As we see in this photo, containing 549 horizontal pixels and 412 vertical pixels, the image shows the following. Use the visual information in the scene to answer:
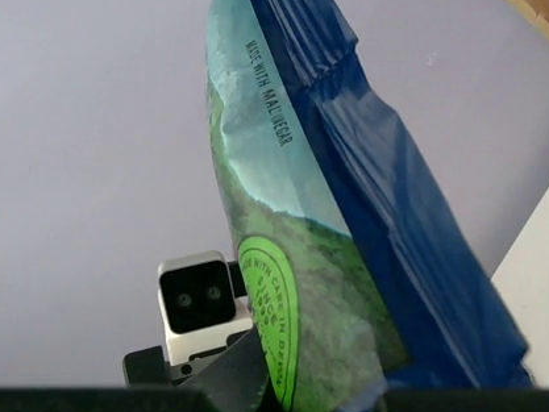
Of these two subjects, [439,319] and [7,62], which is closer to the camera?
[439,319]

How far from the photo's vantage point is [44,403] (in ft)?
0.11

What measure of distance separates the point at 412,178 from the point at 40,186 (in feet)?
2.43

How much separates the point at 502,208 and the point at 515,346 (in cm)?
85.5

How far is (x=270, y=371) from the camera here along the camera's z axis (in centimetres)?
8.3

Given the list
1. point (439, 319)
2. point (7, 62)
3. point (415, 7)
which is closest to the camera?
point (439, 319)

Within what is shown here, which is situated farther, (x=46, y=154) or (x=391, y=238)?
(x=46, y=154)

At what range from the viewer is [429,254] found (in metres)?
0.07

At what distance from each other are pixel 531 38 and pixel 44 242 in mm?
839

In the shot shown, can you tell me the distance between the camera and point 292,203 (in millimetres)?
80

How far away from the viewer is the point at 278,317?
8.0cm

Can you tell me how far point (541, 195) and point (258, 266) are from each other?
0.91m

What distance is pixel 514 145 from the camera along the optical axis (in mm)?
856

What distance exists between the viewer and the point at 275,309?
8.0 centimetres

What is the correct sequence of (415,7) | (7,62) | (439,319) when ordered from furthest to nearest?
(415,7), (7,62), (439,319)

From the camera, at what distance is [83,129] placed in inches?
29.30

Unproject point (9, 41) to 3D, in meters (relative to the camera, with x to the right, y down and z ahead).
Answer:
(-0.357, -0.222, 0.729)

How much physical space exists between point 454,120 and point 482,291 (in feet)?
2.69

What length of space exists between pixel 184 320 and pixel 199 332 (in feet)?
0.04

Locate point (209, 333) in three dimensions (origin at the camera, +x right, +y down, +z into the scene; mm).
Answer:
(-39, 77, 309)

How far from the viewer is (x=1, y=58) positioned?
0.73m

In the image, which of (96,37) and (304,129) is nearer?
(304,129)

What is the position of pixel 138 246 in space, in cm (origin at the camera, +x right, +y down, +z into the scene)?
(-19.5, 6.0, 75.5)
